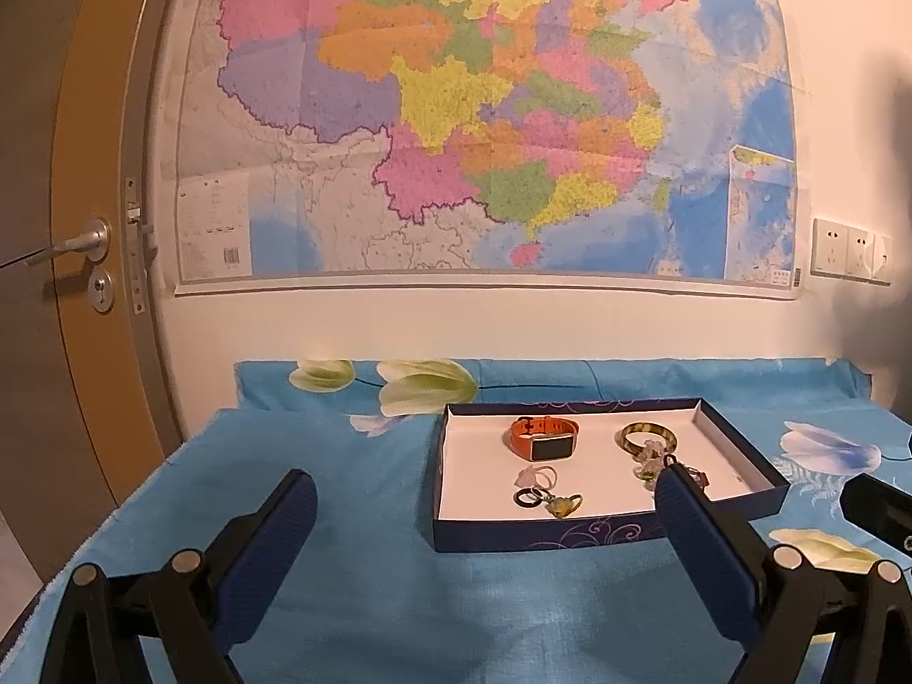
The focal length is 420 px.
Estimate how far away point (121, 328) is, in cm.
37.1
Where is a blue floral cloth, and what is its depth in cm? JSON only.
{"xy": [410, 671], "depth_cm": 17.9}
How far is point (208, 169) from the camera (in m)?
0.45
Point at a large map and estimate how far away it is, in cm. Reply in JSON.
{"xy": [585, 108], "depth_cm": 43.7}
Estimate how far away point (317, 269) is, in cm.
49.7
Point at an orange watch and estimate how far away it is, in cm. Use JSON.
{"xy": [540, 440], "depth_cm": 38.3}
